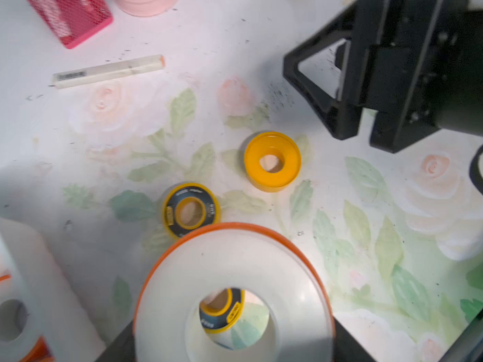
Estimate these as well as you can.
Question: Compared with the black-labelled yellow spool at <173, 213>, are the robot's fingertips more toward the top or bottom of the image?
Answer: The robot's fingertips are closer to the bottom edge than the black-labelled yellow spool at <173, 213>.

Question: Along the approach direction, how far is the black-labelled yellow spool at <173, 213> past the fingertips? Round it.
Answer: About 12 cm along the axis.

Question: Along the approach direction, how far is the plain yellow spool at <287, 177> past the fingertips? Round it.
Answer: About 14 cm along the axis.

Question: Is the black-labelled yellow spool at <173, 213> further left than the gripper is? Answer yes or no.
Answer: Yes

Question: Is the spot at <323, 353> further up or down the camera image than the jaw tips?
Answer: The spot at <323, 353> is further down in the camera image.

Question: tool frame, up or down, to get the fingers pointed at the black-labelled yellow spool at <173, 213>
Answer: You'd move down.

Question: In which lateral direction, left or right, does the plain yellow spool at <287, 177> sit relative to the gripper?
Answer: right

